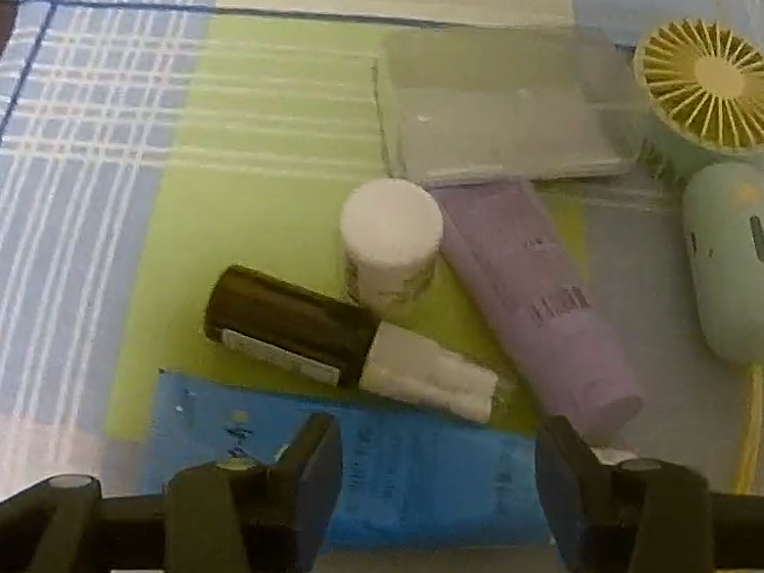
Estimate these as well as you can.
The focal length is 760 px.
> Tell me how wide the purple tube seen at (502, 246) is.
31 mm
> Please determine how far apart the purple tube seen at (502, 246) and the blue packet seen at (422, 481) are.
75 mm
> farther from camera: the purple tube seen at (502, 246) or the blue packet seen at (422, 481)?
the purple tube
